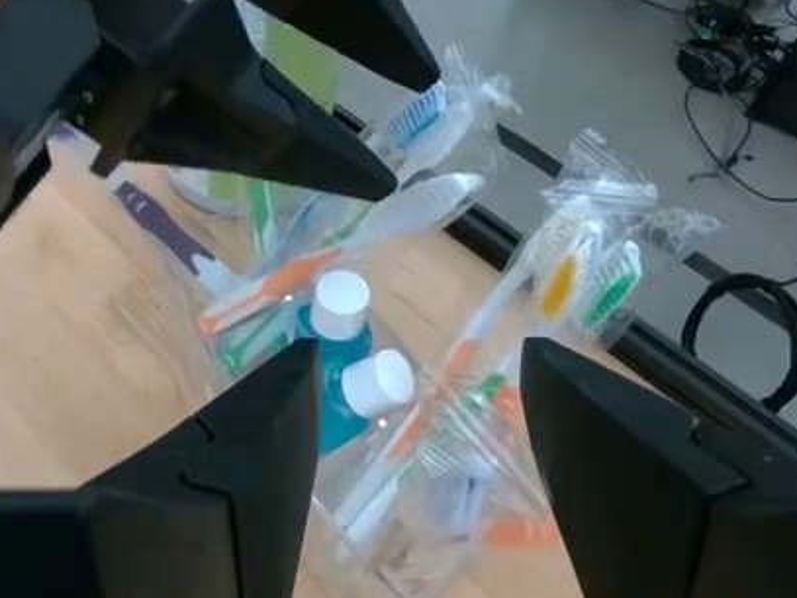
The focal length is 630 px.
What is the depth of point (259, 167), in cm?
17.6
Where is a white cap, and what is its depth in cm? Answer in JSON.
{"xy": [376, 379], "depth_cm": 24.7}
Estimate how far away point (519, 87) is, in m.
2.004
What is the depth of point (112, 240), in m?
0.372
